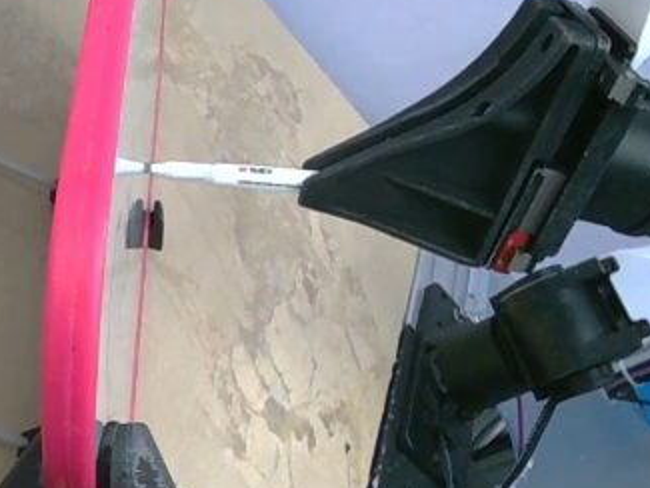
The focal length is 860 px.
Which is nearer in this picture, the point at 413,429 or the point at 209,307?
the point at 209,307

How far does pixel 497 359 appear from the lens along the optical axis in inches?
26.10

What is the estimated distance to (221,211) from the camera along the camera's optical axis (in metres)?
0.589

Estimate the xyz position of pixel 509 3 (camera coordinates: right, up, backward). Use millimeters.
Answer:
(156, 212, -826)

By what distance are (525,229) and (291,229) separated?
301 millimetres

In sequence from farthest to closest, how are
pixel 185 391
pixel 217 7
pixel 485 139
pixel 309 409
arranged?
pixel 217 7, pixel 309 409, pixel 185 391, pixel 485 139

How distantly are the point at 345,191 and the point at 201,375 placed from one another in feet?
0.559

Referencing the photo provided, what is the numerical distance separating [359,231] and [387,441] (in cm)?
19.2

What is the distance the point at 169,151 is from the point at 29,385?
0.751 feet

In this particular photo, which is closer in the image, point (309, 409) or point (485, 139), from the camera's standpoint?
point (485, 139)

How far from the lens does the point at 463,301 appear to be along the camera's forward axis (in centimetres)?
81.0

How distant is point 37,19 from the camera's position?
527mm

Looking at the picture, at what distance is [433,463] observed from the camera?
2.077 feet

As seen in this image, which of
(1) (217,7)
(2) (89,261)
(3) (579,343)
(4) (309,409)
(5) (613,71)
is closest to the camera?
(2) (89,261)

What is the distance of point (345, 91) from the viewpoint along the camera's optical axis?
2.947 ft

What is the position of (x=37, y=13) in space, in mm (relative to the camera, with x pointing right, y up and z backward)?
(-182, 147, -530)

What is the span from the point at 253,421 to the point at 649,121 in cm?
26.8

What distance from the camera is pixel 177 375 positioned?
1.559 feet

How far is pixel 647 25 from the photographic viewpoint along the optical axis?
34.1 centimetres

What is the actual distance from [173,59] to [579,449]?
53.4 cm

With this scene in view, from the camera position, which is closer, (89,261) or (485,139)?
(89,261)

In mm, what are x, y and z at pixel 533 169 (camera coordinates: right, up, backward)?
(77, 28, -358)

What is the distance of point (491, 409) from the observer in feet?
2.254
